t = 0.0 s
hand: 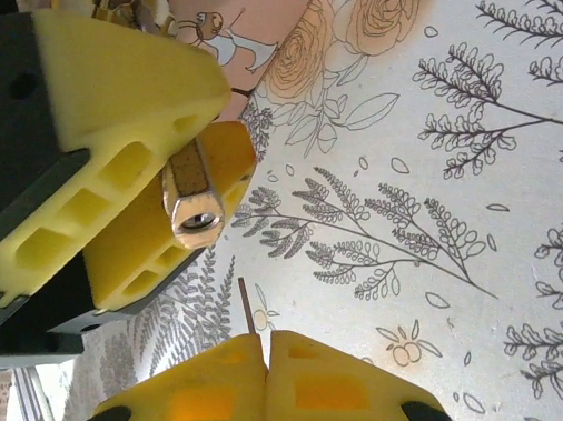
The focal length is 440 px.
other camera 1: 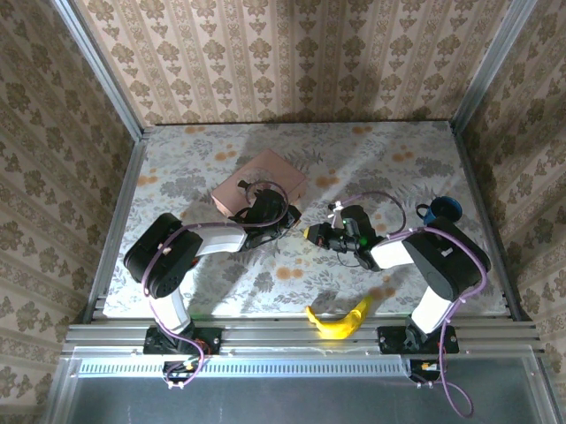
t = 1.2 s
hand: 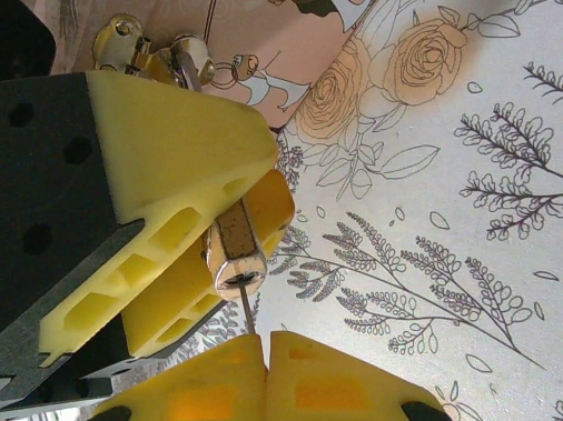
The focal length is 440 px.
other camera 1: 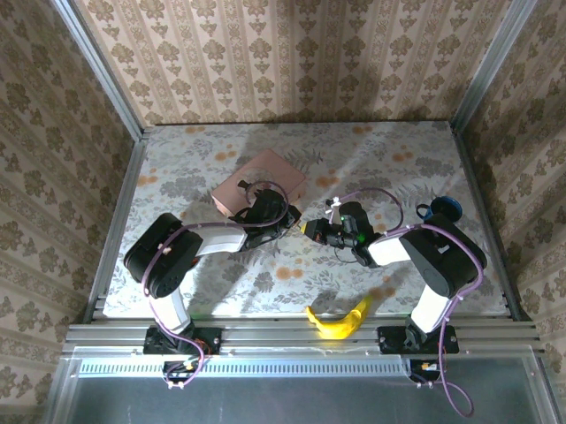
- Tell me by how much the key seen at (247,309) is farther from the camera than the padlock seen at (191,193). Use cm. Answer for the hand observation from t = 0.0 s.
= 8.3
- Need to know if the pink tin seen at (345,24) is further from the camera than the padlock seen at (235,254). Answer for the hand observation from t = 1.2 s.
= Yes.
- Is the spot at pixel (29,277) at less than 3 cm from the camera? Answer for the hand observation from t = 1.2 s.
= No.
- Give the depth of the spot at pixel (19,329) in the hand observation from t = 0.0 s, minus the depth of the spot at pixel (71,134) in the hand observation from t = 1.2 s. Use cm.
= 3.3
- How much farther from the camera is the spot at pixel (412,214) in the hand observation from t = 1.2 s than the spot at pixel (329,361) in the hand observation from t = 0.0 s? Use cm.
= 5.0
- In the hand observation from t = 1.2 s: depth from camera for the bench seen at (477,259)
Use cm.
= 11.2
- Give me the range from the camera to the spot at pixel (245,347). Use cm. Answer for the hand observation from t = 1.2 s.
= 8.4
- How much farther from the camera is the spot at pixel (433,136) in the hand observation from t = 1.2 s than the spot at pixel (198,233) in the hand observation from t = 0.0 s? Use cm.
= 2.7
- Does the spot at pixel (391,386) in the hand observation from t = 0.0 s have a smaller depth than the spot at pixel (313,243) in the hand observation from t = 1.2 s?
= Yes.
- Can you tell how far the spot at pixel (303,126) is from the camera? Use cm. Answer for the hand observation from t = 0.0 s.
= 15.4
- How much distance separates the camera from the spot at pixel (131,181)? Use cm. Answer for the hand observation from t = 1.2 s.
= 7.2
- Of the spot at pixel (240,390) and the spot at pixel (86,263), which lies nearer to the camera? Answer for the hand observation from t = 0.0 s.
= spot at pixel (240,390)
